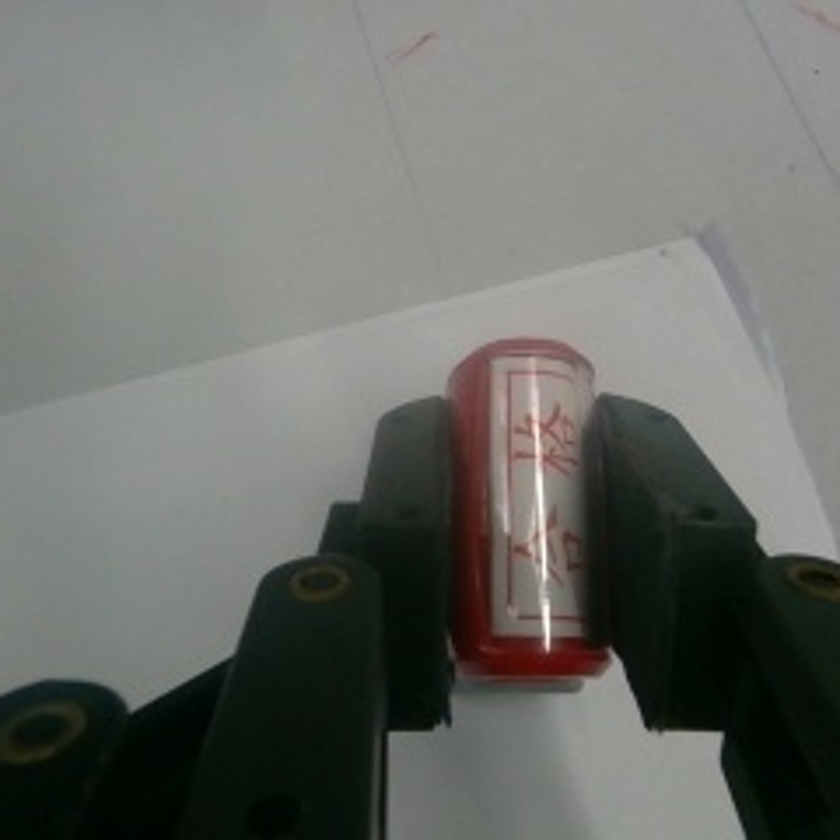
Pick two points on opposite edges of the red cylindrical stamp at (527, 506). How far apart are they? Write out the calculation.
Physical size ≈ 4.1 cm
Edges: (525, 340), (530, 680)
Apparent size = √((530 - 525)² + (680 - 340)²) = 340 px
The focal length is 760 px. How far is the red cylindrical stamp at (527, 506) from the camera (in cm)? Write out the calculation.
Distance = focal length · physical size / apparent size = 760 · 4.1 / 340 = 9.2 cm
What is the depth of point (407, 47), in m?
0.177
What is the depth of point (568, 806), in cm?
12.4
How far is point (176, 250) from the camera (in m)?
0.157
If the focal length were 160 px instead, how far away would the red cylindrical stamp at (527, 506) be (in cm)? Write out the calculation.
Distance = focal length · physical size / apparent size = 160 · 4.1 / 340 = 1.9 cm
